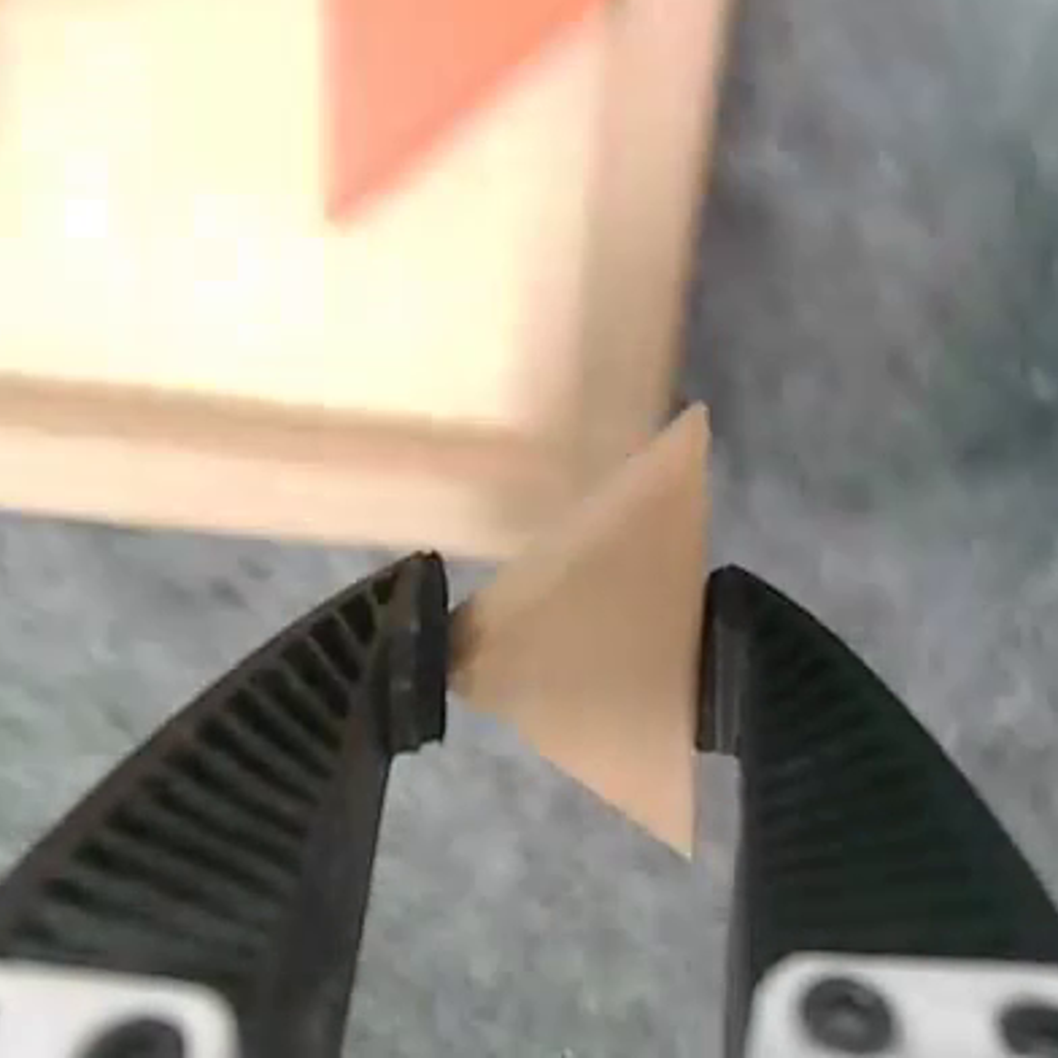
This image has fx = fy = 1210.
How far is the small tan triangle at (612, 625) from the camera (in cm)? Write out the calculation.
True span ≈ 2.5 cm
Endpoints: (457, 618), (699, 630)
Span in pixels = √((699 - 457)² + (630 - 618)²) = 242 px
Depth = focal length · true span / span in pixels = 1210 · 2.5 / 242 = 12.5 cm
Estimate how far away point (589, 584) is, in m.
0.114
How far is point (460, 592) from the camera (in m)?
0.147
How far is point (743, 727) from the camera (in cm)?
10.5
